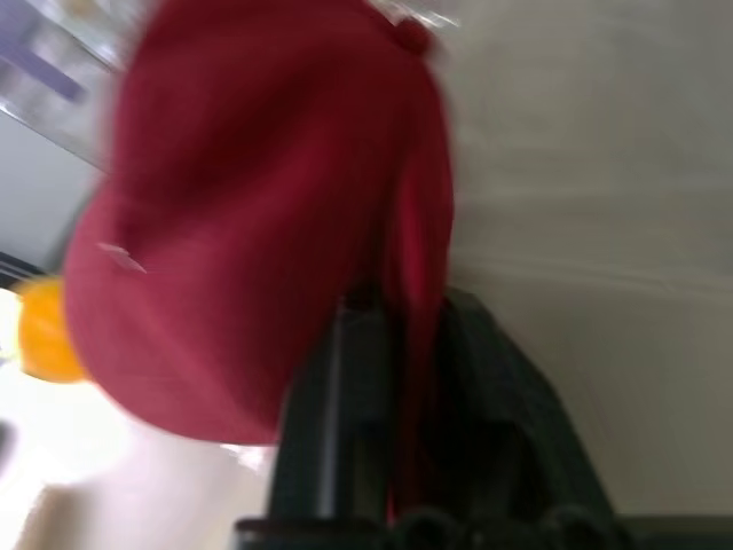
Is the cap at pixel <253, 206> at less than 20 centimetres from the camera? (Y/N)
Y
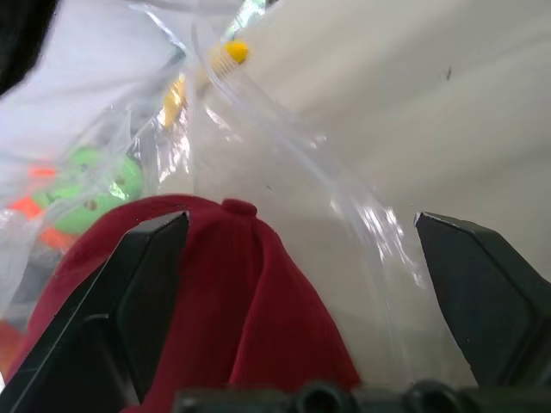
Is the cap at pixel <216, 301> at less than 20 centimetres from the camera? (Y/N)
Y
